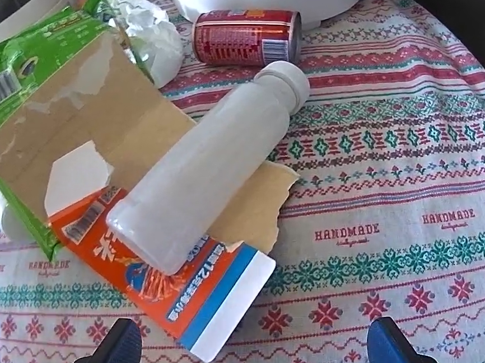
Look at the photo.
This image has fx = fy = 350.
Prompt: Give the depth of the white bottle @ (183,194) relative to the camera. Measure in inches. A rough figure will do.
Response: About 7 in from the camera.

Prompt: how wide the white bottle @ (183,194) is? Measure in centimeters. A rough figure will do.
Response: Just about 4 cm.

